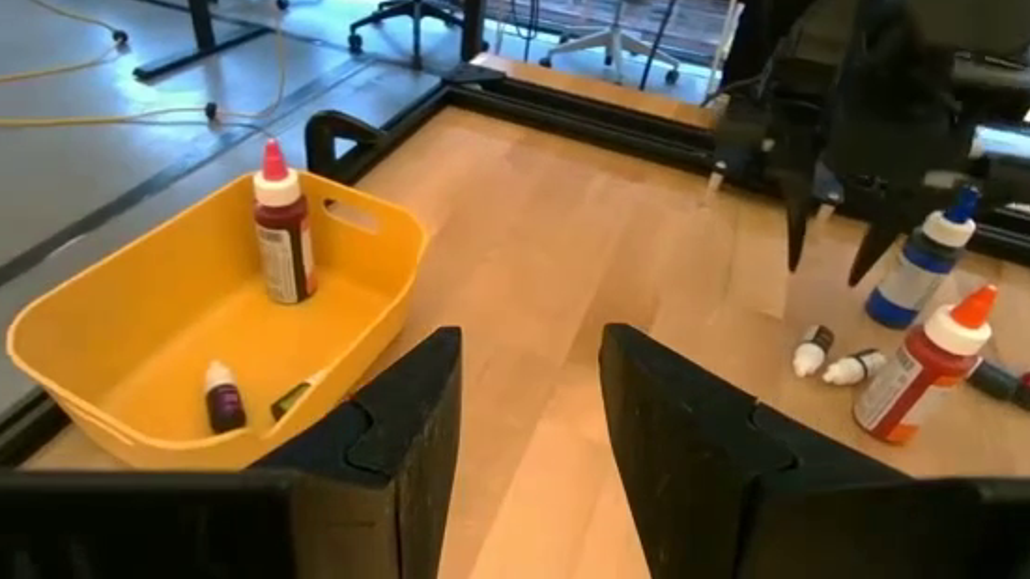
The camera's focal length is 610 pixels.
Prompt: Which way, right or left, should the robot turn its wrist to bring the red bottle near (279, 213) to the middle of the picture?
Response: Left

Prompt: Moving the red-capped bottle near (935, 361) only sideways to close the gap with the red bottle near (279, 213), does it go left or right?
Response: Left

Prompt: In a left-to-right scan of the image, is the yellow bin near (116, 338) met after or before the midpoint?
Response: Before

